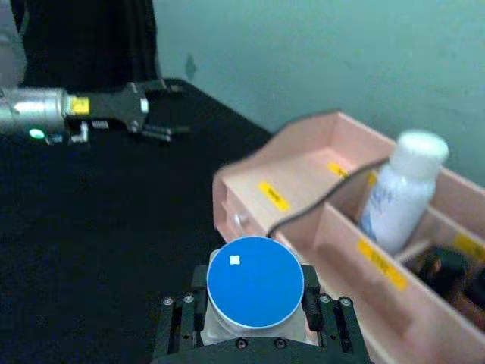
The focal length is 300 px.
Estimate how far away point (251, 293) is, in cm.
14.0
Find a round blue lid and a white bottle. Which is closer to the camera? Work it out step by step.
Round blue lid: pixel (255, 276), depth: about 14.4 cm
White bottle: pixel (403, 191), depth: about 23.1 cm
Comparison: 14.4 < 23.1
Closer to the camera: round blue lid
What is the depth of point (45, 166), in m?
0.498
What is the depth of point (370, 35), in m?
0.396
